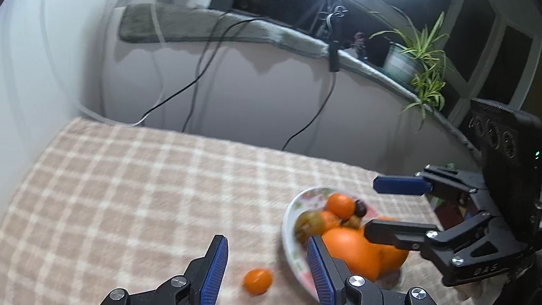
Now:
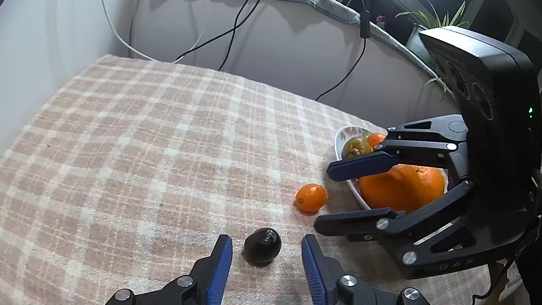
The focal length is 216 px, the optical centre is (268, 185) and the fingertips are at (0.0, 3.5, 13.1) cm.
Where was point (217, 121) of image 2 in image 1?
[173, 203]
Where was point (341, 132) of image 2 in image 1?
[299, 198]
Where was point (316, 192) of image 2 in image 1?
[262, 277]
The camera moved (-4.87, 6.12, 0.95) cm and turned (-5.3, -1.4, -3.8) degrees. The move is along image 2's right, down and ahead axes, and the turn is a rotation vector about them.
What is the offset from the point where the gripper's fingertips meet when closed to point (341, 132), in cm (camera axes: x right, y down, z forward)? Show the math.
Match in image 1: (299, 198)
Lens distortion: too large to triangulate
Depth by eye ≈ 24.2 cm
Right of the camera ≈ 8.8 cm
Down from the camera ≈ -6.3 cm
From the fingertips = (right, down, depth) - fingertips = (8.8, -6.3, 24.2) - (0.0, 3.5, 13.1) = (8.8, -9.8, 11.1) cm
Between the fingers? no
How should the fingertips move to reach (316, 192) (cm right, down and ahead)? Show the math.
Match in image 1: (262, 277)
Lens distortion: too large to triangulate
Depth by eye ≈ 18.1 cm
Right of the camera = (x - centre x) · depth / focal length = (316 - 268) · 18.1 / 216 = 4.0 cm
Down from the camera = (y - centre y) · depth / focal length = (192 - 185) · 18.1 / 216 = 0.6 cm
From the fingertips = (right, down, depth) - fingertips = (4.0, 0.6, 18.1) - (0.0, 3.5, 13.1) = (4.0, -2.9, 5.0) cm
Between the fingers? no
